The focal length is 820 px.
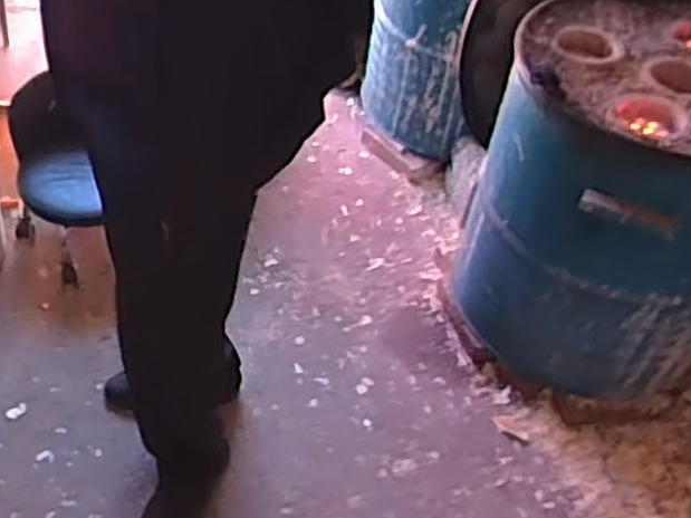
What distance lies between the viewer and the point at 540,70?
1.49 meters

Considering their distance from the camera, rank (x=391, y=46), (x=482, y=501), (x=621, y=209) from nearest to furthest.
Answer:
(x=621, y=209) < (x=482, y=501) < (x=391, y=46)

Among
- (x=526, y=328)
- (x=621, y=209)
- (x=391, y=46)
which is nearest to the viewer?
(x=621, y=209)

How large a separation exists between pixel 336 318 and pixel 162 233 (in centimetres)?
94.1

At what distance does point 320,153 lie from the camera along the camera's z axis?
241.1 centimetres

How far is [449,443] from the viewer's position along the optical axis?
5.699 ft

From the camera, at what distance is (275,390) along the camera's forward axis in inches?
69.80

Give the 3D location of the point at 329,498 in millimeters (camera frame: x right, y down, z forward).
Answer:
(-33, 469, 1600)

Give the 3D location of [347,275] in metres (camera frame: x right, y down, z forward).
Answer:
(0.001, 0.042, 2.075)

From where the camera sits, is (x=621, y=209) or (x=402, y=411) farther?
(x=402, y=411)

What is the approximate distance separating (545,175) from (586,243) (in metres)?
0.14

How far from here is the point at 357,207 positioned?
2266mm

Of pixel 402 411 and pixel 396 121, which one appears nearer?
pixel 402 411

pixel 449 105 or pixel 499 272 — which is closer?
pixel 499 272

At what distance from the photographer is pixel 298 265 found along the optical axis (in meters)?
2.05

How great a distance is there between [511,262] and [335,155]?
0.81m

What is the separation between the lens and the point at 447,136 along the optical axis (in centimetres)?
229.8

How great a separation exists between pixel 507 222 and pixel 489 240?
7.9cm

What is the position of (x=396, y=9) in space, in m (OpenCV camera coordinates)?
(0.129, -0.655, 2.203)

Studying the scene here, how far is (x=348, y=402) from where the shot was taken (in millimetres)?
1801

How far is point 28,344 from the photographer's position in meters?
1.78

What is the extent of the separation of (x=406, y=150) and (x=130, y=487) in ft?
4.23

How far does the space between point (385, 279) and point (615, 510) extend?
746 millimetres
